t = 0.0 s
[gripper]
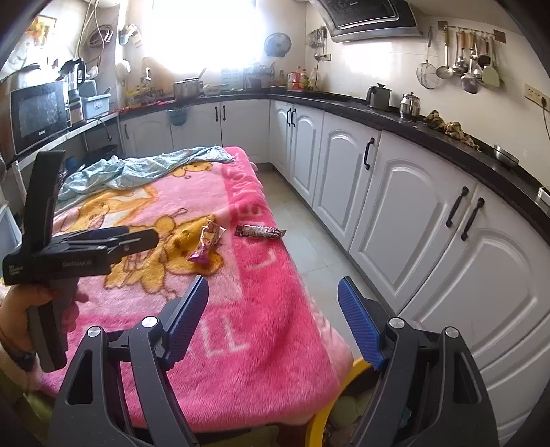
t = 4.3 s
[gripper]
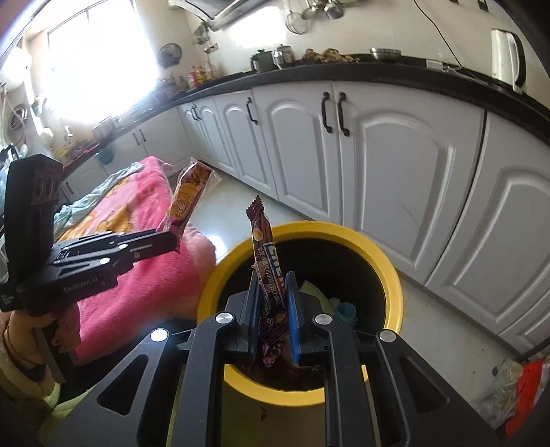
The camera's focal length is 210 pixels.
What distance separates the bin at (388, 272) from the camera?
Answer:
24.3 cm
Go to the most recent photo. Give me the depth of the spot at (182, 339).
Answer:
7.1 cm
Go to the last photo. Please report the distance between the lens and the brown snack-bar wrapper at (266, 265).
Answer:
11.1 cm
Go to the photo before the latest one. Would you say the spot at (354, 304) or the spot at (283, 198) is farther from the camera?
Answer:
the spot at (283, 198)
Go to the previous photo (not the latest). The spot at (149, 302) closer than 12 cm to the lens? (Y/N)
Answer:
N
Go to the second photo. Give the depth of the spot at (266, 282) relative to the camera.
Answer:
10.9 cm
